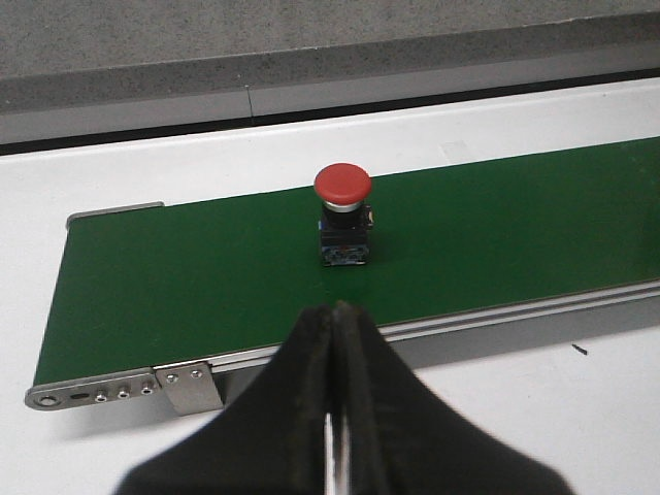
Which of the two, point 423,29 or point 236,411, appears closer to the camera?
point 236,411

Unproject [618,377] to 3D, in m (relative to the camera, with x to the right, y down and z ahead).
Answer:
(0.217, 0.116, 0.385)

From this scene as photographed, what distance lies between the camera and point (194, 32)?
56.7cm

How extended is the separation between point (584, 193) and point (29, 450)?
46.5 cm

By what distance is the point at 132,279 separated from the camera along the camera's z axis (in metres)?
0.372

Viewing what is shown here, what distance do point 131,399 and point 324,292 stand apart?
0.553 ft

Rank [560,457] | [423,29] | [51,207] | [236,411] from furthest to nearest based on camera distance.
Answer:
1. [423,29]
2. [51,207]
3. [560,457]
4. [236,411]

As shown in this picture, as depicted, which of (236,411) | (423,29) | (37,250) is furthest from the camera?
(423,29)

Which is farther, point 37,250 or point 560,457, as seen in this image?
point 37,250

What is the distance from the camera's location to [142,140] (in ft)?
1.954

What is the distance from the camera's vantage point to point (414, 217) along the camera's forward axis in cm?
41.0

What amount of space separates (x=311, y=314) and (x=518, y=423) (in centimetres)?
31.6

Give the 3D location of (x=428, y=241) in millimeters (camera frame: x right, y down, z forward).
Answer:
(76, 13, 391)

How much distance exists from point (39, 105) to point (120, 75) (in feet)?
0.320

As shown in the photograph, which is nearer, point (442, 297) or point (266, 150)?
point (442, 297)

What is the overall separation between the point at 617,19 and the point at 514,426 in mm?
471

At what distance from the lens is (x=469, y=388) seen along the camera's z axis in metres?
0.384

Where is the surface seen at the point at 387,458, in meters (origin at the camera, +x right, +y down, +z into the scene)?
(0.007, 0.029, 0.064)

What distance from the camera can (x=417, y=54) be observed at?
1.868 feet

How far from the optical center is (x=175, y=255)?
38.8 centimetres

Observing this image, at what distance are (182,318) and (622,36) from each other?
579 mm

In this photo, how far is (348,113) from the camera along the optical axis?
0.627 m

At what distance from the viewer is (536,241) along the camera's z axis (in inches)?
15.26
